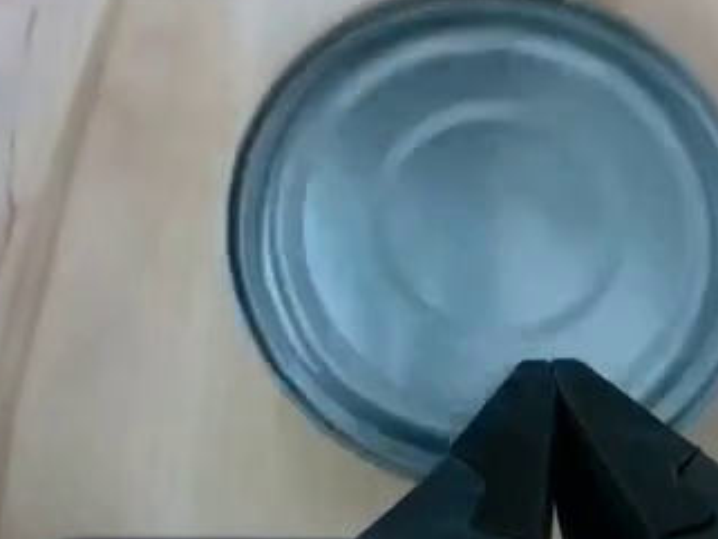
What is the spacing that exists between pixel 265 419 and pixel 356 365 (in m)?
0.04

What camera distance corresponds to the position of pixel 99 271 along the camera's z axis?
0.16 metres

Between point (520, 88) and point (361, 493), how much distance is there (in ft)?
0.25

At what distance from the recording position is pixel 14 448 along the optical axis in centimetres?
14.6

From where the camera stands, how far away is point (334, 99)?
11.8 cm

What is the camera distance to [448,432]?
0.349 ft

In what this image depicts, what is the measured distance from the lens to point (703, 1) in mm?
192

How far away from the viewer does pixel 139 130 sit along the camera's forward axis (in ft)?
0.60

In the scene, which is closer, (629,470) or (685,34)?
(629,470)

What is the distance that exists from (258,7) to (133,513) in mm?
132

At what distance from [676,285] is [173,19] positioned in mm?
152

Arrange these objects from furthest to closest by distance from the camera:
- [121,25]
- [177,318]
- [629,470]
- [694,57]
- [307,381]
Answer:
[121,25]
[694,57]
[177,318]
[307,381]
[629,470]

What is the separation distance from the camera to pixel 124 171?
0.18 meters

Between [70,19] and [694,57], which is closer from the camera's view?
[694,57]

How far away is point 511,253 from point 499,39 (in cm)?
3.5

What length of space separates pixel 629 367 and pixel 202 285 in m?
0.09

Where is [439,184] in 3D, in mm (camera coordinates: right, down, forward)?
(14, -14, 119)

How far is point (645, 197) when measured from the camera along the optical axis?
11.3cm

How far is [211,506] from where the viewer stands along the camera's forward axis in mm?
136

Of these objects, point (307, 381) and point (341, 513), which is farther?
point (341, 513)

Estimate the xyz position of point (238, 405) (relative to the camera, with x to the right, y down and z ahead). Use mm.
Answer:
(-22, 26, 145)

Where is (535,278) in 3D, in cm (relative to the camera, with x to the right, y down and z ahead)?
(2.9, 0.1, 11.5)

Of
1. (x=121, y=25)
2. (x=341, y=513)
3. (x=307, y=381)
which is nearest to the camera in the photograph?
(x=307, y=381)
